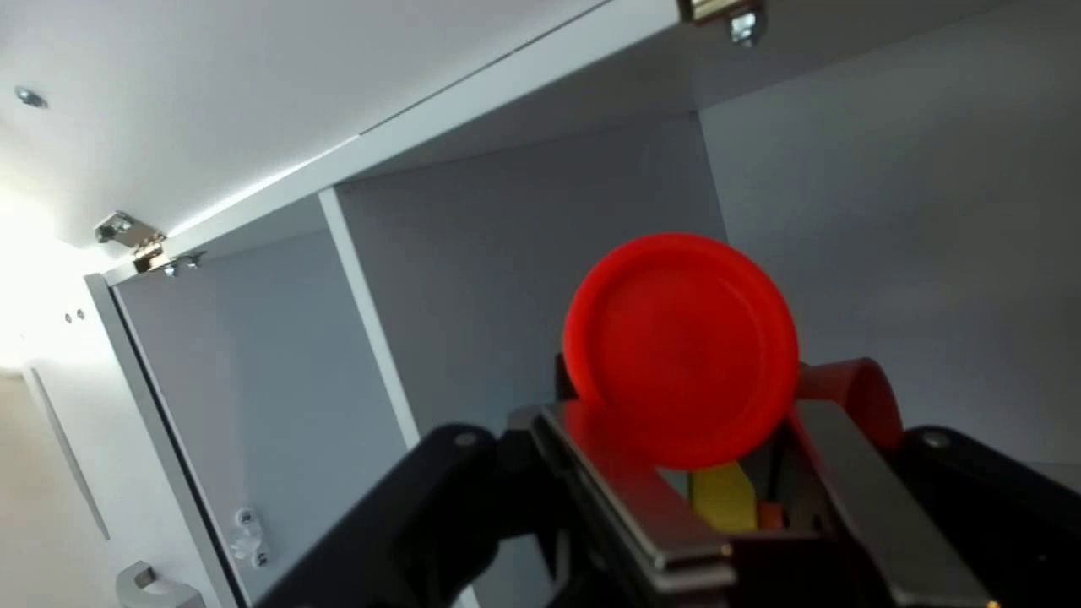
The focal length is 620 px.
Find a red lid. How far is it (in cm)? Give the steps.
Location: (681, 355)
Edge pixels: (595, 267), (775, 427)
Span in pixels = sqrt((775 - 595)^2 + (427 - 267)^2) = 241 px
Physical span: about 4.7 cm
Distance = focal length * physical span / span in pixels = 620 * 4.7 / 241 = 12.1 cm
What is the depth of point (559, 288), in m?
0.269
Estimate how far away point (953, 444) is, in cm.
10.7
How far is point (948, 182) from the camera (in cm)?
32.6
